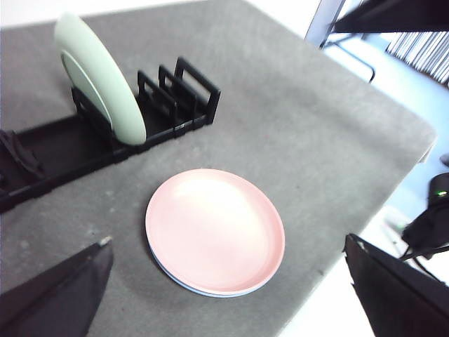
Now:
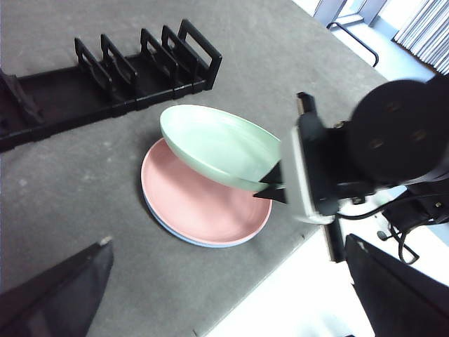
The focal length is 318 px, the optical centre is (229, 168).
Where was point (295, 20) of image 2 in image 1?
[289, 45]
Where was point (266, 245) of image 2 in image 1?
[283, 287]
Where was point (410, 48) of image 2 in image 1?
[404, 57]
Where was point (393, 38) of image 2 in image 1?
[387, 49]
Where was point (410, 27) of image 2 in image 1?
[402, 37]
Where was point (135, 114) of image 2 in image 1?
[136, 158]
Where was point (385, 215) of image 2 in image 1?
[404, 239]
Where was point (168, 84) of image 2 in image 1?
[168, 123]
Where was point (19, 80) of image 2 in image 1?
[17, 135]
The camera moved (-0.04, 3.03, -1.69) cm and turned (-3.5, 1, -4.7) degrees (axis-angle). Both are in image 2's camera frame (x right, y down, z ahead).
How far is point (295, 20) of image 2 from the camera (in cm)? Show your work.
Match in image 1: (289, 45)
Lens distortion: small
Corrected for the turn = (289, 45) rotated by (3.5, -1, 4.7) degrees = (296, 28)
Disparity in y = 28 - 20 = 8 px, too small to triangulate
Estimated depth ≈ 95.8 cm
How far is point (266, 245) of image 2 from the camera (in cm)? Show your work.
Match in image 1: (283, 287)
Lens distortion: small
Corrected for the turn = (283, 287) rotated by (3.5, -1, 4.7) degrees = (267, 269)
Disparity in y = 269 - 245 = 24 px
Pixels from centre = 269 - 168 = 101 px
Depth = (focal length × move down - pixels from centre × move ahead) / disparity = (318 × 3.03 - 101 × (-1.69)) / 24 = (963.54 - (-170.69)) / 24 = 1134.23 / 24 = 47.3 cm
